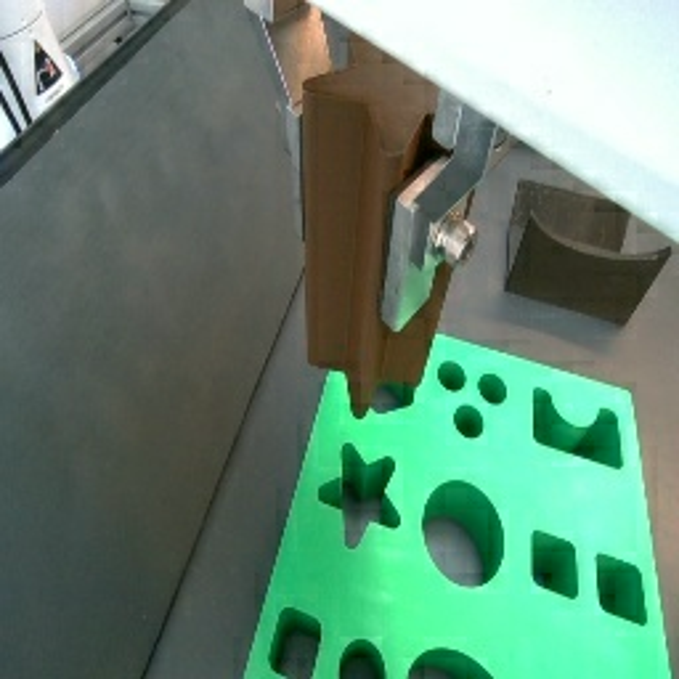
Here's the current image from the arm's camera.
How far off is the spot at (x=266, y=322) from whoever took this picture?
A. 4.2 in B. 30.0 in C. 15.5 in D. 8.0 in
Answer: C. 15.5 in
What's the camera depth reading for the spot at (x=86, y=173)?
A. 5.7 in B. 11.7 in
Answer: B. 11.7 in
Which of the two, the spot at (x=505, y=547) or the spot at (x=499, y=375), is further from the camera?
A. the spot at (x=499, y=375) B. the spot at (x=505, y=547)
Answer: A. the spot at (x=499, y=375)
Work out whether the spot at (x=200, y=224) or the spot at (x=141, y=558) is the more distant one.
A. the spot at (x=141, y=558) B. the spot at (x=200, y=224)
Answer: B. the spot at (x=200, y=224)
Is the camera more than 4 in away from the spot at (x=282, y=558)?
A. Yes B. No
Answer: A. Yes
